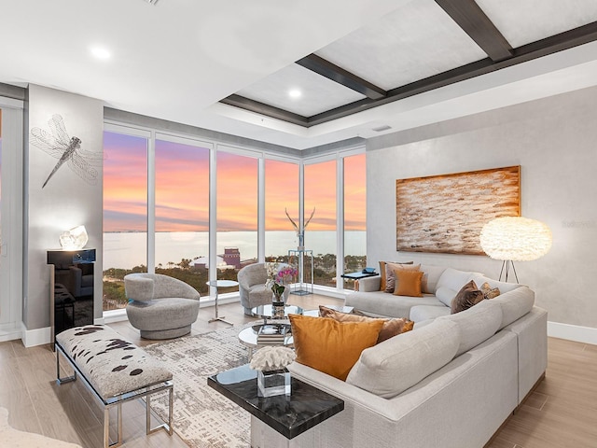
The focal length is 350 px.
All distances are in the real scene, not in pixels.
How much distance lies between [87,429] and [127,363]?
55cm

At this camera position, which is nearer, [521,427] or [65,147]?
[521,427]

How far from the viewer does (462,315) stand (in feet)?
6.98

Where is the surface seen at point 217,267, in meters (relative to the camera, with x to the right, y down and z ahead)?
(-1.42, 0.76, 6.10)

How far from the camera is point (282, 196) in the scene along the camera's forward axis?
731 cm

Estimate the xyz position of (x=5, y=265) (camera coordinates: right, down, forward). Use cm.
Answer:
(-346, 49, 410)

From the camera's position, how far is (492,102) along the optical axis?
14.5 ft

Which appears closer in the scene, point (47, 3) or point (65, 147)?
point (47, 3)

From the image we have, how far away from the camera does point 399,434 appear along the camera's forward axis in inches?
52.7

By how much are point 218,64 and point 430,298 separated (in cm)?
363

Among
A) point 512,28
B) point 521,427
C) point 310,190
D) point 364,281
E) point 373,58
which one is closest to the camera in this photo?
point 521,427

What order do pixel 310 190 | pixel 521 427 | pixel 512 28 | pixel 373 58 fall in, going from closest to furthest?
pixel 521 427, pixel 512 28, pixel 373 58, pixel 310 190

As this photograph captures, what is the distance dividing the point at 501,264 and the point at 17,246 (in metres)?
6.09

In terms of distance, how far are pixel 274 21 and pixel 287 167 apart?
4727 millimetres

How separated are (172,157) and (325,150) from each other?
2.97 meters

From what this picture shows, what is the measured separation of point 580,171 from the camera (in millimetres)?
4012

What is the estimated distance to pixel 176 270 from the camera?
223 inches

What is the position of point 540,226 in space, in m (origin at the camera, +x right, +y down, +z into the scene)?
(2.71, 0.03, 3.88)

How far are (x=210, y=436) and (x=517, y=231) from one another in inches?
146

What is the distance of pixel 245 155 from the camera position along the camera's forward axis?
662cm

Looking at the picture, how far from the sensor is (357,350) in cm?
171

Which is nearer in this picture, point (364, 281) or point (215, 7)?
point (215, 7)

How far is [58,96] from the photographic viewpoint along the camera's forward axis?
13.4 ft
